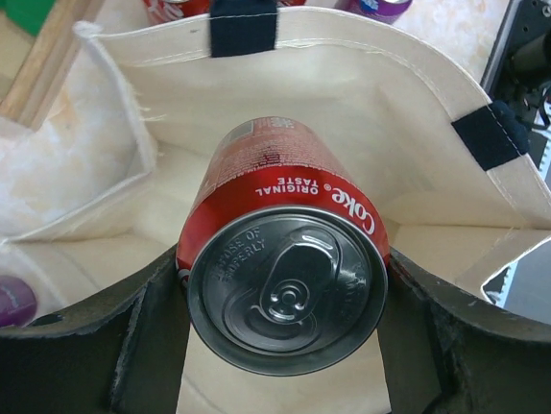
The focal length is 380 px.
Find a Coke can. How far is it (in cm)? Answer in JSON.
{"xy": [283, 249], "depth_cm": 9.7}
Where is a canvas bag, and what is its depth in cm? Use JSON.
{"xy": [379, 95], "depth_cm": 26.6}
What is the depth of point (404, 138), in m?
0.291
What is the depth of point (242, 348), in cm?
11.0
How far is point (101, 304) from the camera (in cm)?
8.5
